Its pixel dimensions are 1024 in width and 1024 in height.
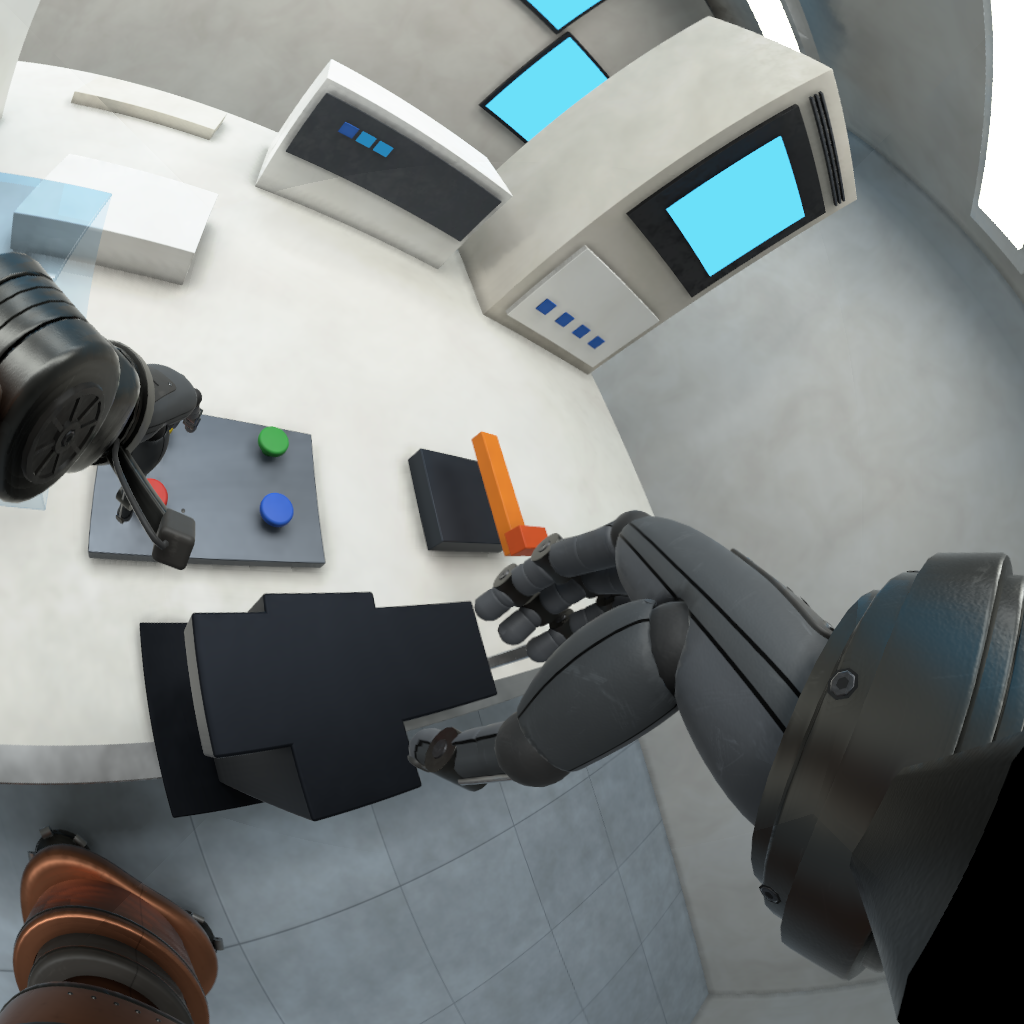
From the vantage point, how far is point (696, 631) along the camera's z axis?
0.228ft

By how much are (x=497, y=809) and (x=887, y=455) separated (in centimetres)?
248.3

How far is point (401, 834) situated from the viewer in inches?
48.46

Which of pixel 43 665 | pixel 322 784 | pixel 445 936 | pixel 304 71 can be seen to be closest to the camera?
pixel 322 784

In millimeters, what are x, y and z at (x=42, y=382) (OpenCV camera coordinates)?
(-133, -37, 72)

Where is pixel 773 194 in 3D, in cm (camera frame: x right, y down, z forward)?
(79.2, -96.1, 94.4)

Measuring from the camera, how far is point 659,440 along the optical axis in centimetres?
258.1

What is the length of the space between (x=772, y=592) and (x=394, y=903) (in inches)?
66.77

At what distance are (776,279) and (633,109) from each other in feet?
5.53

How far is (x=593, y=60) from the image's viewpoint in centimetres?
192.4

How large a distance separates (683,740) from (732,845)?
808 mm

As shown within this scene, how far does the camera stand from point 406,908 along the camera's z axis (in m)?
1.07

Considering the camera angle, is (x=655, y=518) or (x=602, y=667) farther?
(x=655, y=518)

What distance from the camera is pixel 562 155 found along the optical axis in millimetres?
1102

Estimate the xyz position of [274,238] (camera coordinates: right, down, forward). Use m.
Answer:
(-0.502, -0.578, 0.726)

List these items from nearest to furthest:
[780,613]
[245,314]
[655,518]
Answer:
1. [780,613]
2. [655,518]
3. [245,314]

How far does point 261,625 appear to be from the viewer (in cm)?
19.5

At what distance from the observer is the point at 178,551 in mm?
157

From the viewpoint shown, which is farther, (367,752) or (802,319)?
(802,319)

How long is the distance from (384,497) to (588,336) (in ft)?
3.54

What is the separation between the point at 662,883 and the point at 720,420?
9.369ft

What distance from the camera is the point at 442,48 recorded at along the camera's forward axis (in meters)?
1.72

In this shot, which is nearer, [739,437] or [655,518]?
[655,518]
